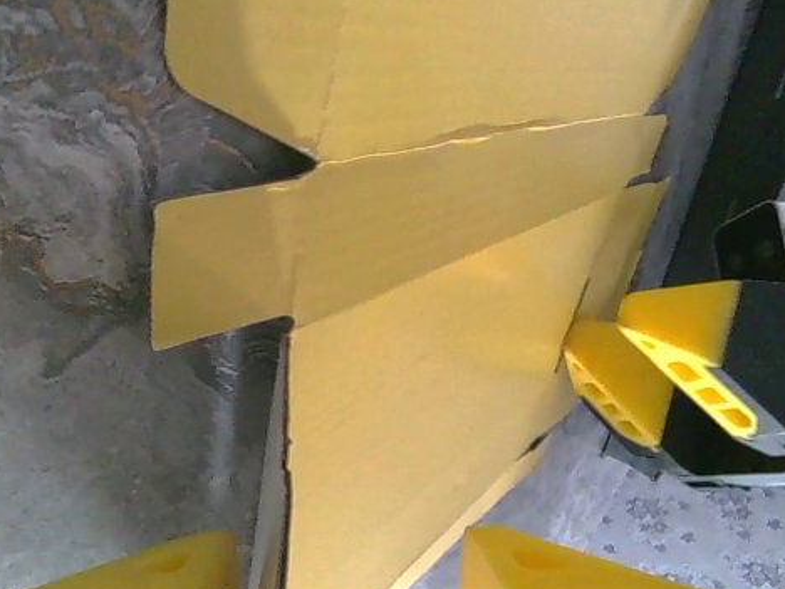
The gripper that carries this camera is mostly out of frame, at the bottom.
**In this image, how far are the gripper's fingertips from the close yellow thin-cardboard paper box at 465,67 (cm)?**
About 10.5 cm.

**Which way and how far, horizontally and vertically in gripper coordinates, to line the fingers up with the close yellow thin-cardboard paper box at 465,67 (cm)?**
2.6 cm to the right / 5.9 cm up.

